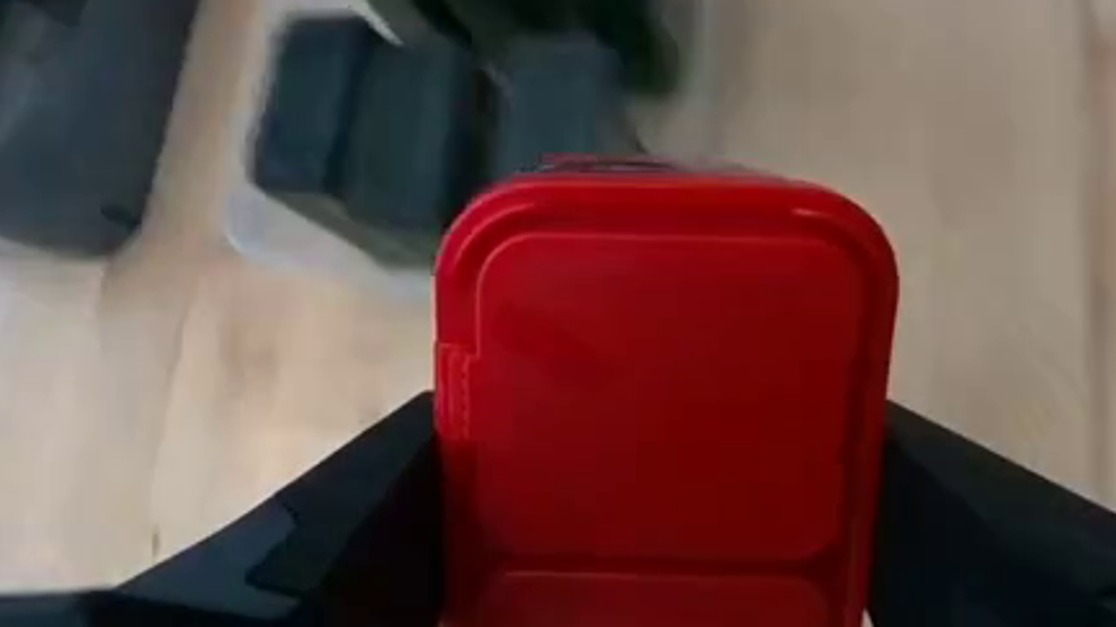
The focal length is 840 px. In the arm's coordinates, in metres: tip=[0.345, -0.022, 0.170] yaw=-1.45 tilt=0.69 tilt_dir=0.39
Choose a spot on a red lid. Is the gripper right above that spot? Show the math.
Red lid: at (666, 303)
Going straight down, the gripper lands at: (638, 439)
Error right in the picture: about 0.008 m
Error up in the picture: about 0.008 m
Picture right, in the arm's axes = (cos(yaw), sin(yaw)) = (cos(-1.45), sin(-1.45)) = (0.121, -0.993)
Picture up, in the arm's axes = (-sin(yaw), cos(yaw)) = (0.993, 0.121)
Move = error right * picture right + error up * picture up = 0.008 * (0.121, -0.993) + 0.008 * (0.993, 0.121) = (0.009, -0.007) m
Goal = tip + move = (0.345, -0.022) + (0.009, -0.007) = (0.354, -0.029) m
Distance to move = sqrt(0.009^2 + (-0.007)^2) = 0.011 m
Lined up (within 0.02 m)? 0.011 < 0.02, so yes
